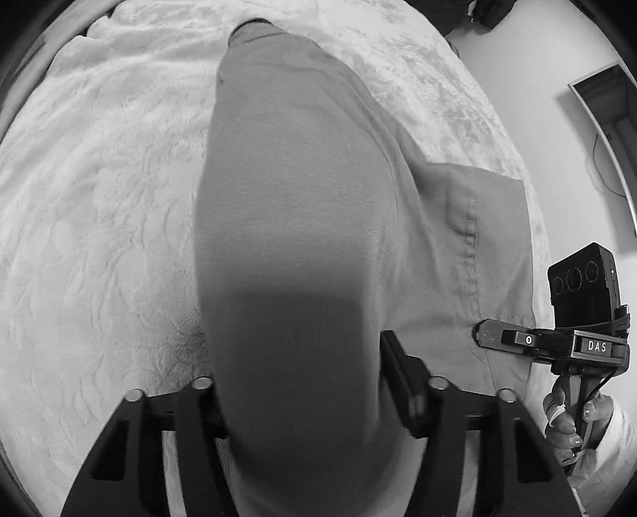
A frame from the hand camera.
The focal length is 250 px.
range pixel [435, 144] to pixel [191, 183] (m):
0.214
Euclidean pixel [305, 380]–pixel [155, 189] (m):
0.109
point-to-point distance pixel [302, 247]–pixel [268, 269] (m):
0.014
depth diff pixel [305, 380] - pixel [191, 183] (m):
-0.026
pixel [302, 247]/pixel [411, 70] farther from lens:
pixel [411, 70]
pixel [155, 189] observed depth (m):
0.095
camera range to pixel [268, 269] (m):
0.080
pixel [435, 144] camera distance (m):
0.196
